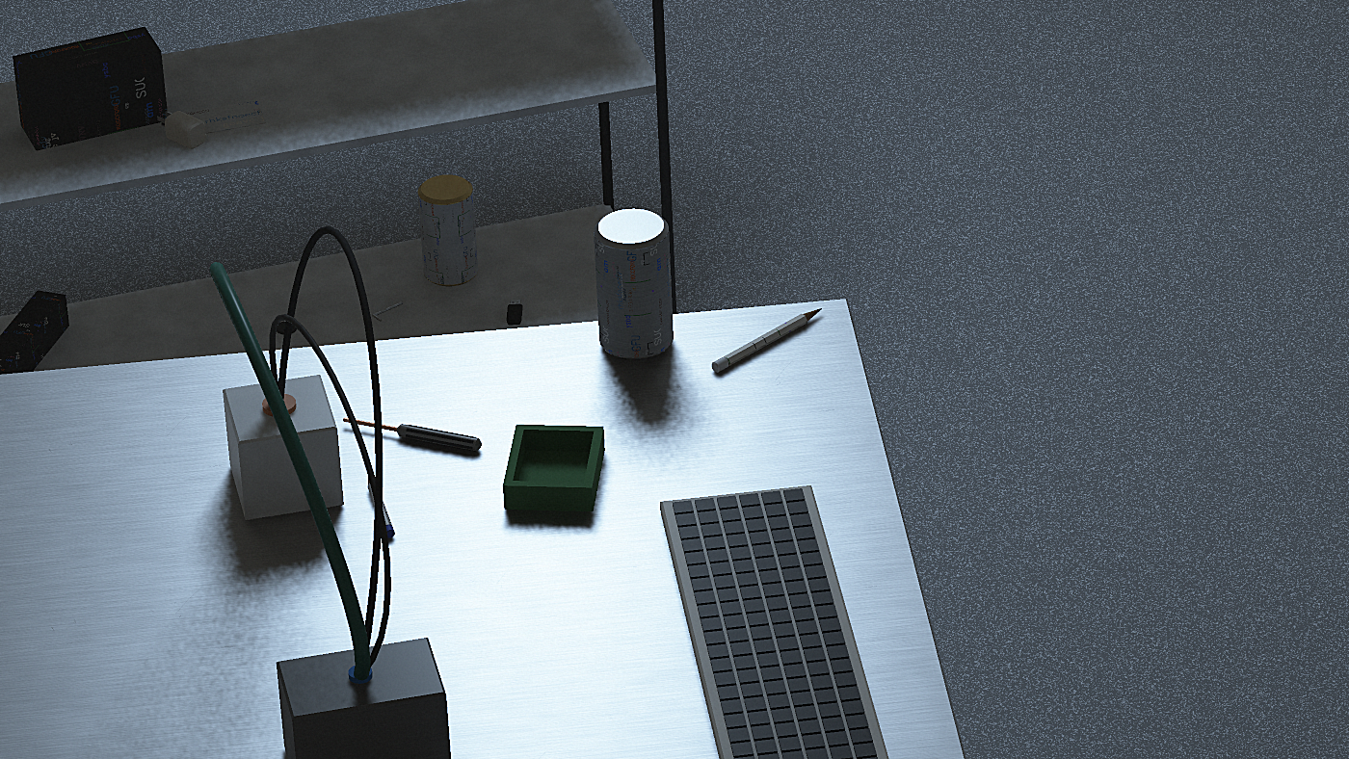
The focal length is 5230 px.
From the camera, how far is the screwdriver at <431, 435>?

about 4.5 m

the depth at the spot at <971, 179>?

about 6.5 m

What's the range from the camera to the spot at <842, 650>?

about 4.2 m

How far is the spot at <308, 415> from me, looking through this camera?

about 4.4 m

